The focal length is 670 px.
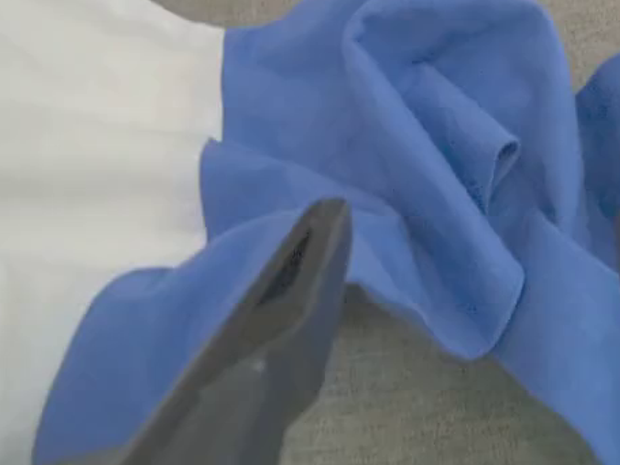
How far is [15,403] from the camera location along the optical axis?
7.49 inches

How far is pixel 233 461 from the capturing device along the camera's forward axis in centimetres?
7.4

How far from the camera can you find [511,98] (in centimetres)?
16.0

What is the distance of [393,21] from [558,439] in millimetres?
114

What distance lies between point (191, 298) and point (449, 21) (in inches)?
3.65

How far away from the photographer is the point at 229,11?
0.236 metres

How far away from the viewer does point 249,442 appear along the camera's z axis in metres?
0.077

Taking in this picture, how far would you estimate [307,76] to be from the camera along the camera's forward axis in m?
0.201

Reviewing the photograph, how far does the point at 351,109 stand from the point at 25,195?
98 millimetres

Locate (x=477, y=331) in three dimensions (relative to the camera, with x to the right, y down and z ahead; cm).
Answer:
(3.8, 2.2, 15.1)

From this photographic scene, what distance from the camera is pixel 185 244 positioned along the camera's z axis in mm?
199

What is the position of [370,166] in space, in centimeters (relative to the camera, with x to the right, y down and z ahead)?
(1.6, -1.7, 17.3)

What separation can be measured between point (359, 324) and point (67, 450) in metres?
0.078

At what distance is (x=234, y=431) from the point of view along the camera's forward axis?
0.248 ft

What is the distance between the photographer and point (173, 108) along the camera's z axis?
0.217 m

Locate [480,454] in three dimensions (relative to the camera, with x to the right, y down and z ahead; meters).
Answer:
(0.043, 0.056, 0.170)

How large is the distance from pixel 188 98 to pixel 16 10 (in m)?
0.070

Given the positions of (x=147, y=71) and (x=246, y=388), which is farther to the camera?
(x=147, y=71)

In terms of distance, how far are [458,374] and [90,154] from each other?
124 mm
